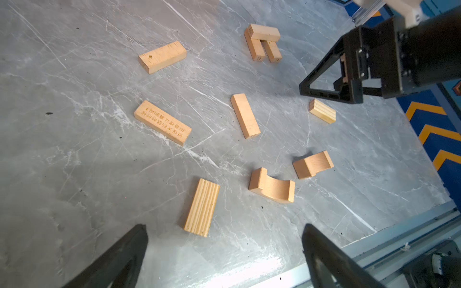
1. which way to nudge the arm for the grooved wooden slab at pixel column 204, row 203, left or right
left
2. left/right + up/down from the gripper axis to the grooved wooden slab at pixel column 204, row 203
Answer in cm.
left: 2.4, down: 7.1
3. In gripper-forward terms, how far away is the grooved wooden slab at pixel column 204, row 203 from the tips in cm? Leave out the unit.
8.9
